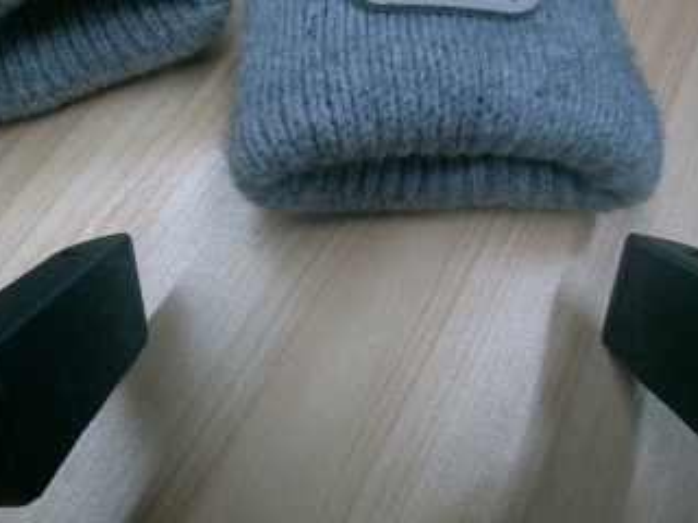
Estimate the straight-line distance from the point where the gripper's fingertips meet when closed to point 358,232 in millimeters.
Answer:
13

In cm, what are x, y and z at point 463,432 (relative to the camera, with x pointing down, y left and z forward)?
(3.2, -2.2, 8.9)

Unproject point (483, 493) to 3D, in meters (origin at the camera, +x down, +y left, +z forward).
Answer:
(0.042, -0.024, 0.085)

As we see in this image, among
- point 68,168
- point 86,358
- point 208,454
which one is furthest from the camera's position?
point 68,168

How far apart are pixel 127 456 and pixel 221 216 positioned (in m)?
0.051

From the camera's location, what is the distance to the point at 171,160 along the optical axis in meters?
0.110

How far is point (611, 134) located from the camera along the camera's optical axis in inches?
3.24

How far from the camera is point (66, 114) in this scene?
115 millimetres

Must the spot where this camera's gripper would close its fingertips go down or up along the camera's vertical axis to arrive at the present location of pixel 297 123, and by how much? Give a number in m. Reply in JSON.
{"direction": "up", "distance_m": 0.026}

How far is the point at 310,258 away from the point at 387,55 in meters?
0.043

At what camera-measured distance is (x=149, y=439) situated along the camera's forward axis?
0.287 feet

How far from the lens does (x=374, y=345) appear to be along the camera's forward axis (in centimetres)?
9.5

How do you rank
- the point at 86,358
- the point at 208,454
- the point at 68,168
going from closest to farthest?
1. the point at 86,358
2. the point at 208,454
3. the point at 68,168

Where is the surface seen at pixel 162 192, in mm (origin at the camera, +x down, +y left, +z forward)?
(-16, 43, 107)

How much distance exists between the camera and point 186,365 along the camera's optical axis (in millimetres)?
93

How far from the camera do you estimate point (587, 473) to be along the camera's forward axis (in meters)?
0.087

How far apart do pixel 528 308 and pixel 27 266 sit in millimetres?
107

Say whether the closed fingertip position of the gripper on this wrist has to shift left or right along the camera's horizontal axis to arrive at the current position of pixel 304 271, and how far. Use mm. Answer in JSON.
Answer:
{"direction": "left", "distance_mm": 18}

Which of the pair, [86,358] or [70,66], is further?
[70,66]

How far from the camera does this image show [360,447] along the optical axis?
3.46 inches

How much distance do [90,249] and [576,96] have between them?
0.279ft

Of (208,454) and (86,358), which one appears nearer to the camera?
(86,358)

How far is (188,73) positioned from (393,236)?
0.225 feet

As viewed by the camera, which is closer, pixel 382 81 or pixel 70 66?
pixel 382 81

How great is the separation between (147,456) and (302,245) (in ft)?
0.166

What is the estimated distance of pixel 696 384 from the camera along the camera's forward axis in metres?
0.069

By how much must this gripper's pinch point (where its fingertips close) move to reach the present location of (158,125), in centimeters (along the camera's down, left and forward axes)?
(-3.5, 5.5, 0.2)
